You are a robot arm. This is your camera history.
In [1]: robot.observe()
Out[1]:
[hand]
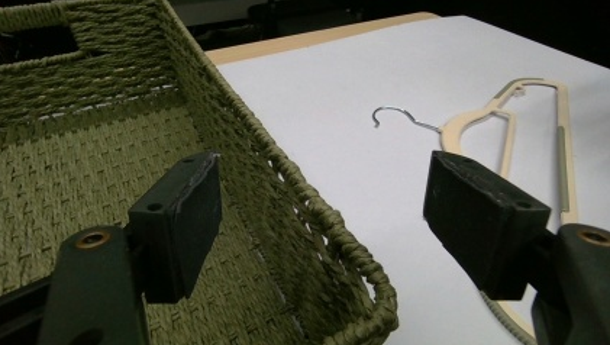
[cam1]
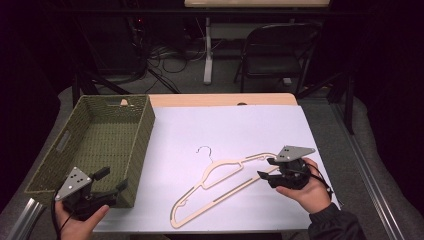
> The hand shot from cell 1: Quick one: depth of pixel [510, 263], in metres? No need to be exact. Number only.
0.07
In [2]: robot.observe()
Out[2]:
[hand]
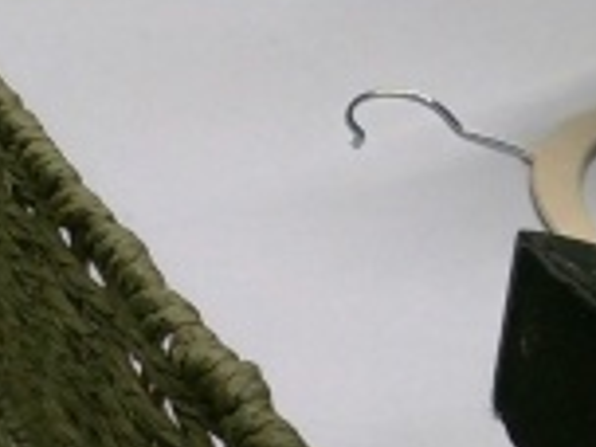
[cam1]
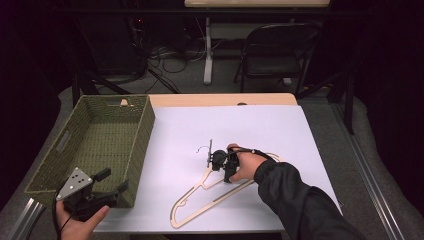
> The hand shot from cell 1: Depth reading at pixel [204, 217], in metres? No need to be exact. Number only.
0.09
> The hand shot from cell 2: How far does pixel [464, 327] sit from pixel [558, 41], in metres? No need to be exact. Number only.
0.23
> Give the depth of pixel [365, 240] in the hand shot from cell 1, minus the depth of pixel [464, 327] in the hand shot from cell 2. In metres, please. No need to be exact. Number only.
-0.05
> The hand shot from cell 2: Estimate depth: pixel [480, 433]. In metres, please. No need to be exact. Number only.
0.27
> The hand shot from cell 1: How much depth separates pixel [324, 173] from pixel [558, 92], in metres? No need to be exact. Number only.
0.13
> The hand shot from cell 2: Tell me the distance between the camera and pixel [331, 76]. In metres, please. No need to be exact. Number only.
0.42
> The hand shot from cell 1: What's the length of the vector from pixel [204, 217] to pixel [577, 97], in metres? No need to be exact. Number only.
0.55
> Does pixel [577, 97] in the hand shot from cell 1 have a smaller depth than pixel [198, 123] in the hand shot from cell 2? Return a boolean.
false
